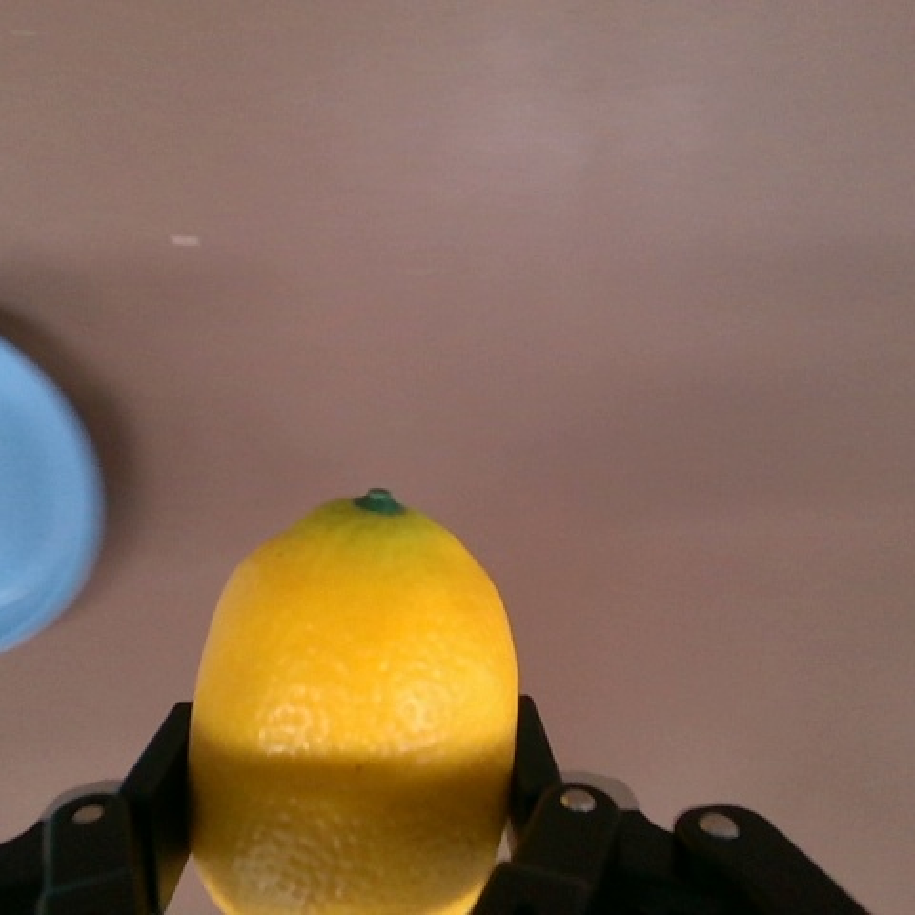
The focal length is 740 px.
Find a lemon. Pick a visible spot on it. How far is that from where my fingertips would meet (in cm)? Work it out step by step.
Where the fingertips would meet: at (352, 729), depth ≈ 16.4 cm
Lemon: at (351, 729), depth ≈ 11.2 cm
Forward = object depth − fingertip depth = 11.2 − 16.4 = -5.2 cm
Right of the fingertips ≈ 0.3 cm
Down from the fingertips ≈ -1.9 cm
Total distance = √(forward² + right² + down²) = √((-5.2)² + 0.3² + (-1.9)²) = 5.5 cm
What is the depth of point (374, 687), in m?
0.114
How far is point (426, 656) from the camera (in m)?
0.118
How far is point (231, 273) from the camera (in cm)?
36.5
